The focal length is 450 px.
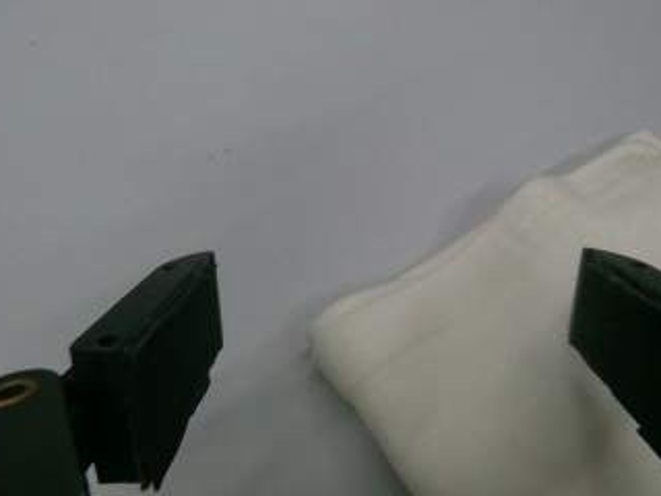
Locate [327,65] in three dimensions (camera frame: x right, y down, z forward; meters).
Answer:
(-0.001, -0.078, 0.190)

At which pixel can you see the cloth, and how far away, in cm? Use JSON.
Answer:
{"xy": [498, 335], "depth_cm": 11.3}

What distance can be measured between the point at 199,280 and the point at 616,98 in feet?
0.596

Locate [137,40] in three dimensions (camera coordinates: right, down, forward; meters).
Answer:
(-0.086, -0.092, 0.201)

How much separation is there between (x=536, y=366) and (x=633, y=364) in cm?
2.0

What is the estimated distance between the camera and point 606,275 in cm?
8.0

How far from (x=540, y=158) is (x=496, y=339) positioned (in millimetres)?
84

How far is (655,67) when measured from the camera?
0.613ft

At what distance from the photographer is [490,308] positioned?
0.117 m

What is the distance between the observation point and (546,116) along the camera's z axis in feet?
0.569

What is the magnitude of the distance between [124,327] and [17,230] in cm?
11.2

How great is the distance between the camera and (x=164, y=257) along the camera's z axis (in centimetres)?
14.6

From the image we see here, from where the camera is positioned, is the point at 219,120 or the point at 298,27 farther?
the point at 298,27

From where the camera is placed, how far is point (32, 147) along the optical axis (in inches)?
6.71

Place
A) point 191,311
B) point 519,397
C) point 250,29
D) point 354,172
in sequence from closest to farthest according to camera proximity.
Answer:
point 191,311 < point 519,397 < point 354,172 < point 250,29

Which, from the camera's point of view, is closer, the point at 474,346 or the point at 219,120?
the point at 474,346

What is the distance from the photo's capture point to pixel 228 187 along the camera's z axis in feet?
0.522

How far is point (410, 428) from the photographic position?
0.103m
